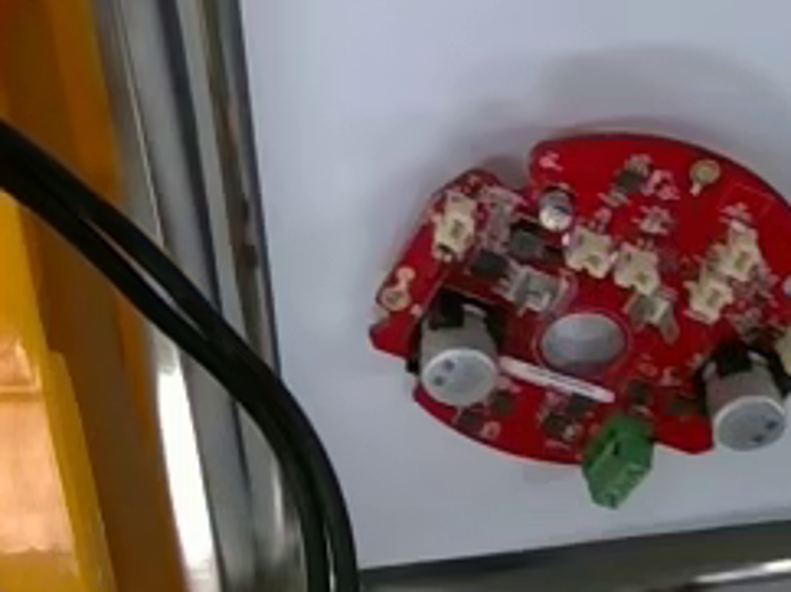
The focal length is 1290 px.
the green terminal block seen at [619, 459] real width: 0.7 inches
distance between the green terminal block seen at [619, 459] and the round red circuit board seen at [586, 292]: 1.6 inches
